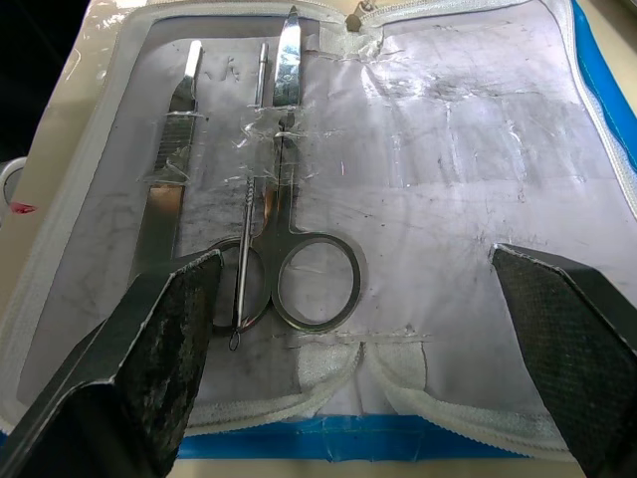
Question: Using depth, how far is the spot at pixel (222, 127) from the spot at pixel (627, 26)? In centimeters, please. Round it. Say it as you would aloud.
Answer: seventeen centimetres

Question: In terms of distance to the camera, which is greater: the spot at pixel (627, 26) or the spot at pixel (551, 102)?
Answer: the spot at pixel (627, 26)

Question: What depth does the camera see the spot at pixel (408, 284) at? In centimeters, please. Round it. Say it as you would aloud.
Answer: ten centimetres

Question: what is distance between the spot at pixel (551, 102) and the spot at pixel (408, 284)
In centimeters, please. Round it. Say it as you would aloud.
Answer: nine centimetres

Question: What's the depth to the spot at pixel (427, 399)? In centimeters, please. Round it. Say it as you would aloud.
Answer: nine centimetres

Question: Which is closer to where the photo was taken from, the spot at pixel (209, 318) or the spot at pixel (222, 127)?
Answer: the spot at pixel (209, 318)

